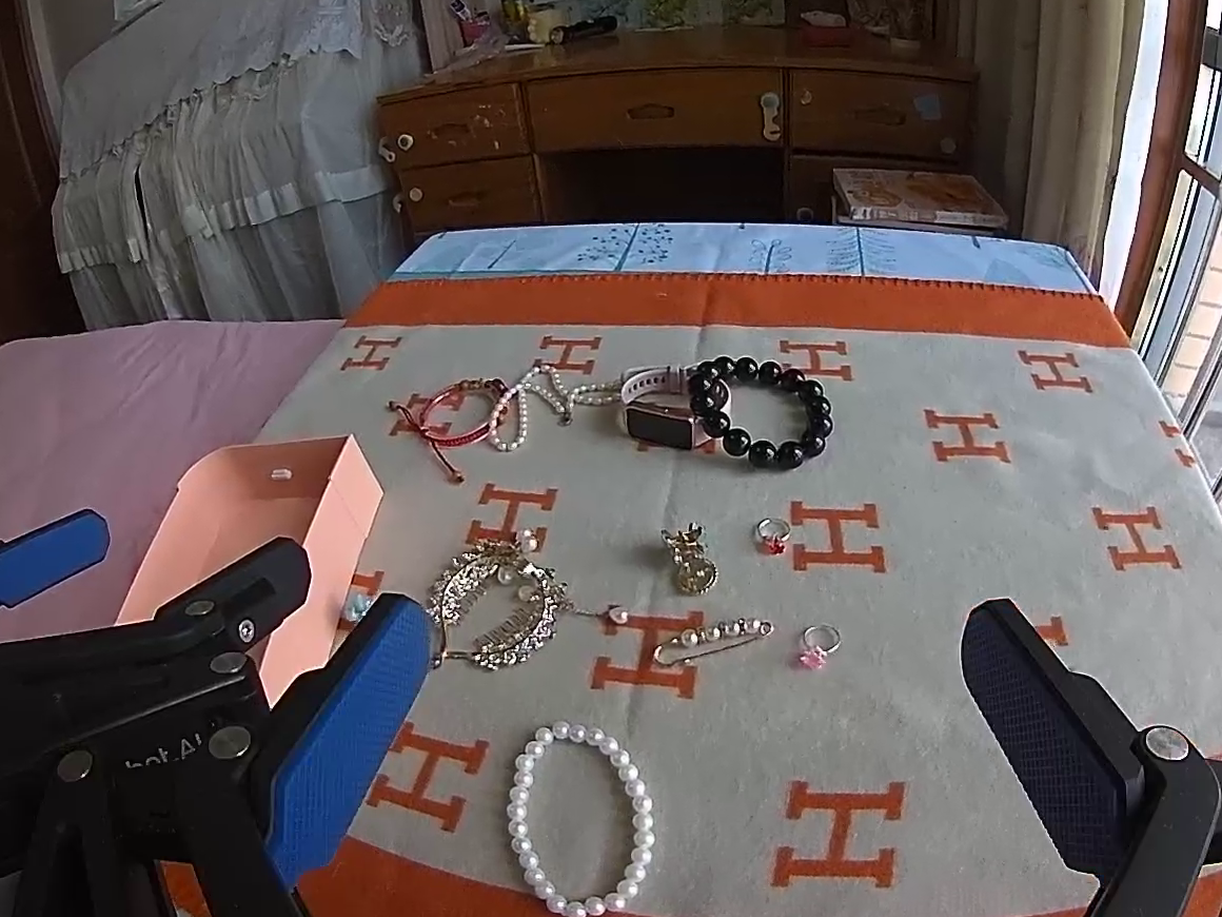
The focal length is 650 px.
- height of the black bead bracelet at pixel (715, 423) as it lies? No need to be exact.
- 2cm
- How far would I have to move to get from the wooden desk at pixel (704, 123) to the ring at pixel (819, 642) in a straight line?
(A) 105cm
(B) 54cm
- A
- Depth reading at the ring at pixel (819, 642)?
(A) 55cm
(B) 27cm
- B
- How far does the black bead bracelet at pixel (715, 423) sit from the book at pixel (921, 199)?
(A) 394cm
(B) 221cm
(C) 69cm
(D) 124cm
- C
